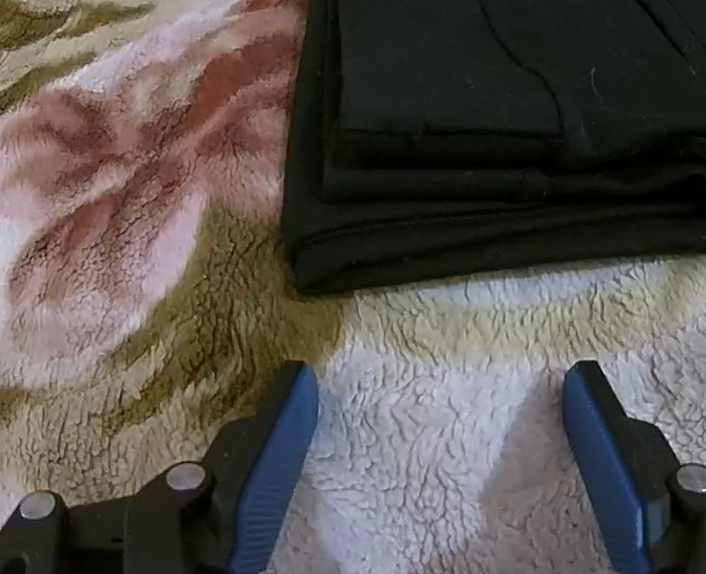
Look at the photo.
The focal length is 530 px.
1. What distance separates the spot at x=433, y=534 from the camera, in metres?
Looks like 0.103 metres.
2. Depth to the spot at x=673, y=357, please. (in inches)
4.5 inches or so.
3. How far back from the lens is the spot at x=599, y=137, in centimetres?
Looks like 10.8 centimetres.
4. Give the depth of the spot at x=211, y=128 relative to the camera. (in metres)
Roughly 0.170 metres from the viewpoint.
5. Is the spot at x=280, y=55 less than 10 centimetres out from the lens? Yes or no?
No
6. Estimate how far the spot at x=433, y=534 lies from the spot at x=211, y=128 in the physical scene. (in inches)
roughly 5.5 inches
